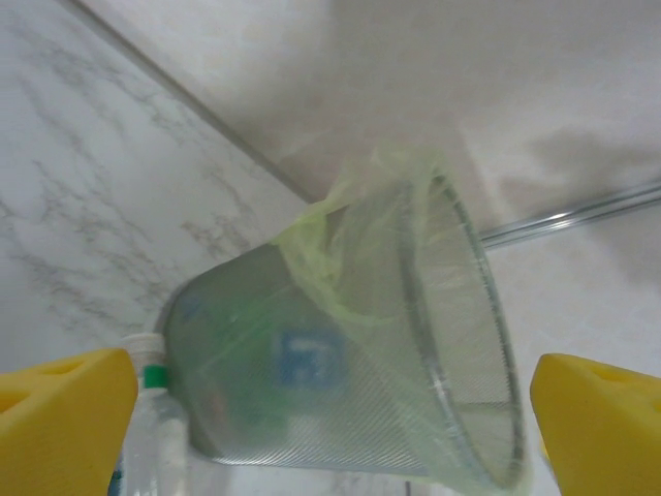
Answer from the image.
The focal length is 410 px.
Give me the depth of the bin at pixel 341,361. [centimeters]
Somewhere near 25.7 cm.
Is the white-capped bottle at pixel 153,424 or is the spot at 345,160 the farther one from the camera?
The spot at 345,160, it's more distant.
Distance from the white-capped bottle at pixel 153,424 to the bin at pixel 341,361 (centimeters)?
Around 17.4 cm.
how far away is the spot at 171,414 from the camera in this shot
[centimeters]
Estimated at 33.2 cm.
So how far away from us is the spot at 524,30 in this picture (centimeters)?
47.1 cm from the camera.
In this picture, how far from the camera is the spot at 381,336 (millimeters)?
The spot at 381,336 sits about 233 mm away.
